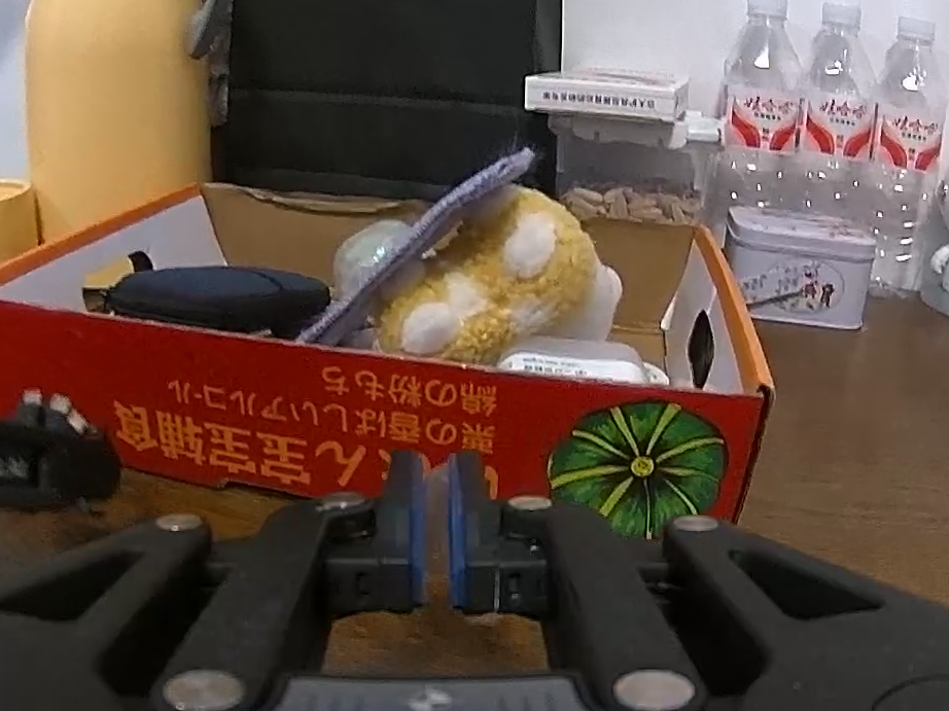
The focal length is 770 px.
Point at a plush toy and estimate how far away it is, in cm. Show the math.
Location: (520, 270)
Edges: (380, 301), (596, 255)
Size in pixels = √((596 − 380)² + (301 − 255)²) = 221 px
Physical size ≈ 9.1 cm
Depth = focal length × physical size / size in pixels = 770 × 9.1 / 221 = 31.7 cm
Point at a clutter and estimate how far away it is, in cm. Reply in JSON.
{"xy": [800, 264], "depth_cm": 46.6}
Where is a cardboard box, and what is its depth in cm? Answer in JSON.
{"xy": [194, 404], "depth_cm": 27.0}
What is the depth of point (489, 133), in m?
0.528
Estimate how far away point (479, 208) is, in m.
0.311
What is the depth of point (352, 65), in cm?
55.5
